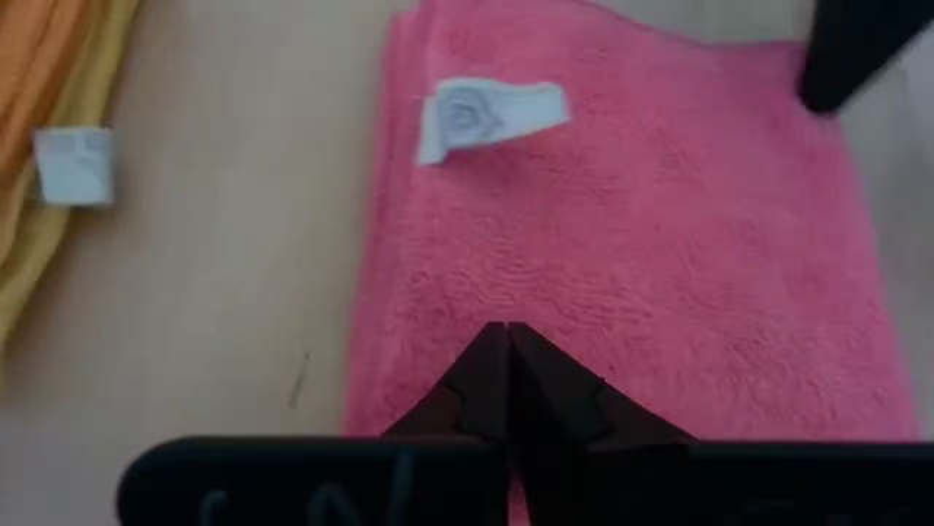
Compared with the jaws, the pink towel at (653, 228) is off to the right.
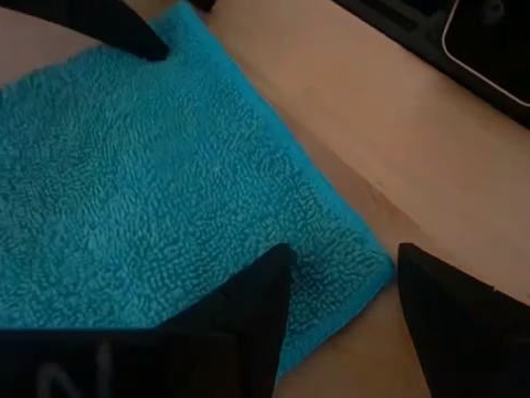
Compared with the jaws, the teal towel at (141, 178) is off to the left.
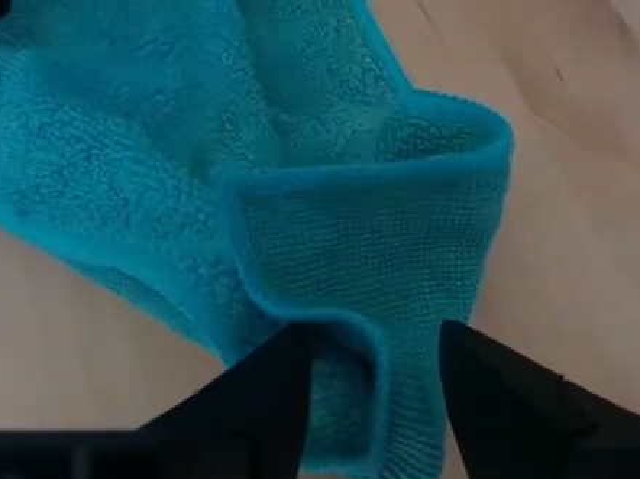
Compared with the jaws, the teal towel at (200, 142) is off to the left.
